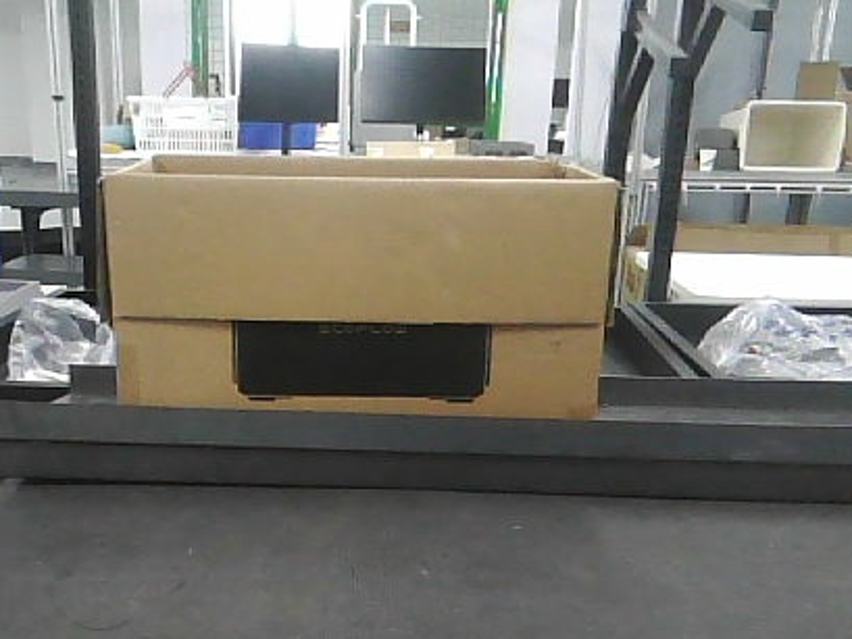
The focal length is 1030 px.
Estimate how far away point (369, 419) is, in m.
0.964
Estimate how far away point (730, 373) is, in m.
1.628
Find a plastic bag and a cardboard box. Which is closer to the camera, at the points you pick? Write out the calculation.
Plastic bag: at (763, 340), depth: about 170.6 cm
Cardboard box: at (361, 250), depth: about 93.6 cm
Comparison: 93.6 < 170.6
Closer to the camera: cardboard box
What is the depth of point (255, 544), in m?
0.882
